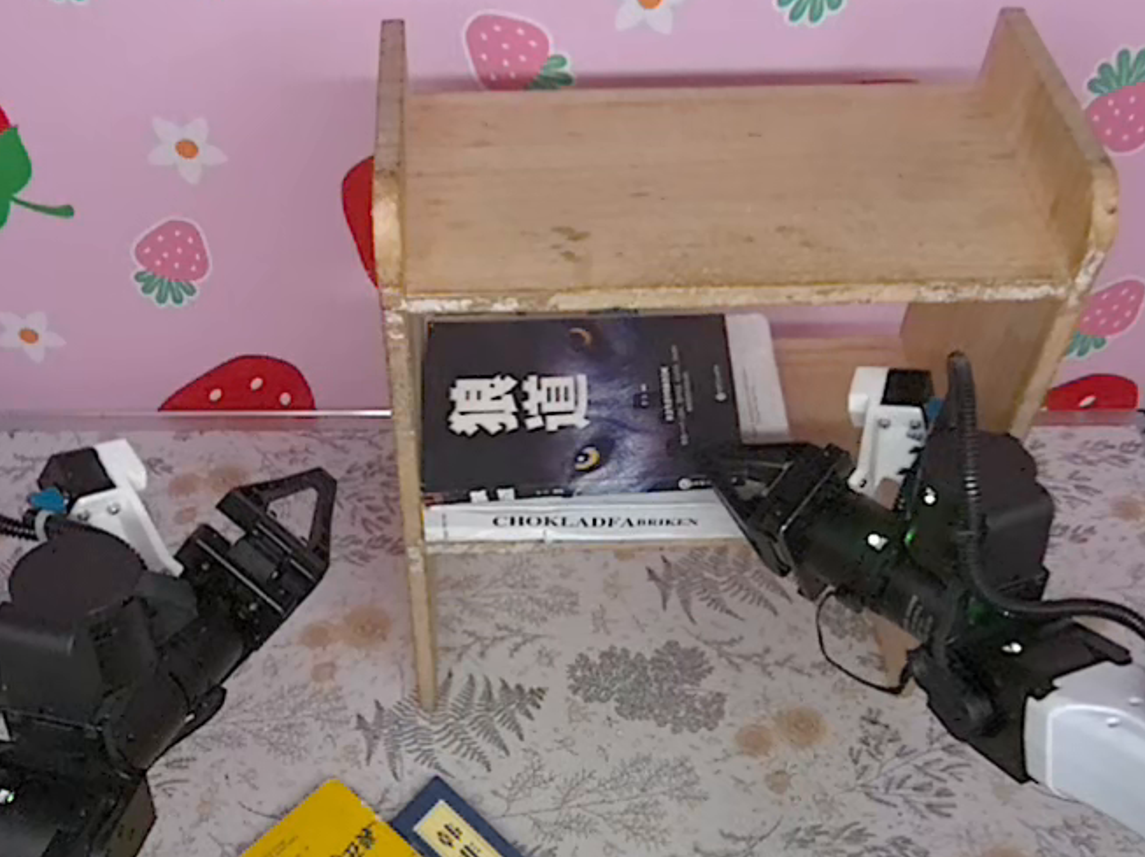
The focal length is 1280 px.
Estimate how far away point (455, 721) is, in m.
1.034
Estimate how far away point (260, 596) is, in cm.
66.0
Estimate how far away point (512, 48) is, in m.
0.997
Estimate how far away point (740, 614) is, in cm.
109.5
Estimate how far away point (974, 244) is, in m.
0.738
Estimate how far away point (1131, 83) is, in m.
1.022
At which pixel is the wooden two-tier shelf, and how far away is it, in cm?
(977, 211), 75.5 cm
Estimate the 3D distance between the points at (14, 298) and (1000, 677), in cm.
92.0
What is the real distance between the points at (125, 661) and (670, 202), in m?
0.413
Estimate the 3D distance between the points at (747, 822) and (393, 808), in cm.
26.9
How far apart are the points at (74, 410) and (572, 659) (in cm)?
58.4
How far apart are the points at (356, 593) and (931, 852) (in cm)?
51.1
